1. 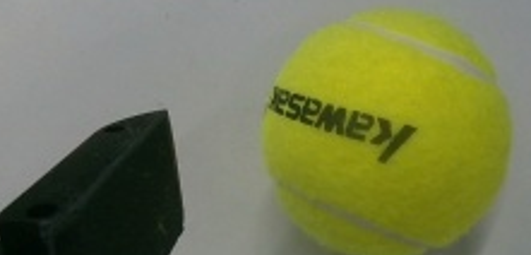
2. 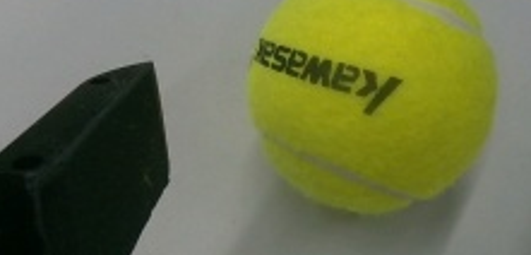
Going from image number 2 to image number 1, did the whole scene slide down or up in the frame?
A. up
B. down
B. down
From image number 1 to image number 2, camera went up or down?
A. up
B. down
B. down
